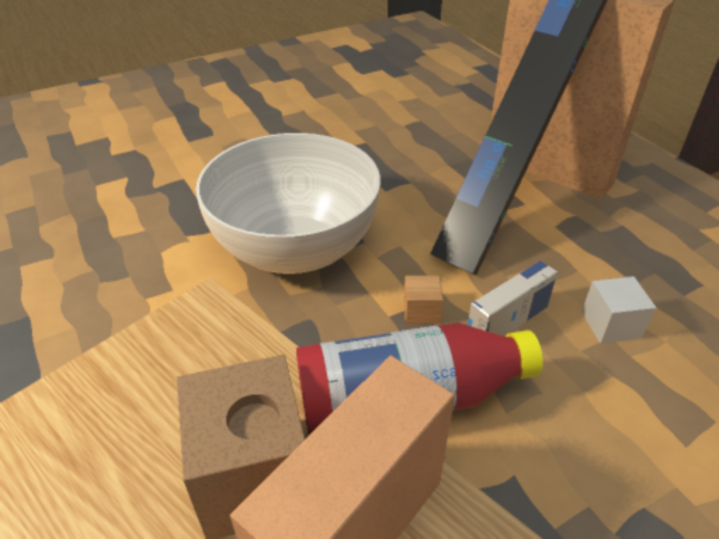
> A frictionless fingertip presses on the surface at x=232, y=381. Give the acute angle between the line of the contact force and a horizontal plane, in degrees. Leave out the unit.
90
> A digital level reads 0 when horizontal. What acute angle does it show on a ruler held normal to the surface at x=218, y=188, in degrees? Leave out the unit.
15
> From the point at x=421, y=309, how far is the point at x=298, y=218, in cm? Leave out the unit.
15.4
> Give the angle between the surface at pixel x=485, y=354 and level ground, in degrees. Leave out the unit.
37
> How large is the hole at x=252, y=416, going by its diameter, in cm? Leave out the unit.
2.8
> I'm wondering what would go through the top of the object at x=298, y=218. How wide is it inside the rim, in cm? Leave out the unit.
13.5
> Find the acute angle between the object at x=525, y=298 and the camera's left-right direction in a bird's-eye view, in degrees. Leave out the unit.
38
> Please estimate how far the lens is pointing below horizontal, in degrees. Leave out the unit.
42
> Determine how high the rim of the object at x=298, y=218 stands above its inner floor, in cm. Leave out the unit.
6.3
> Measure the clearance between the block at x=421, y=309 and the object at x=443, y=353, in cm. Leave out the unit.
3.4
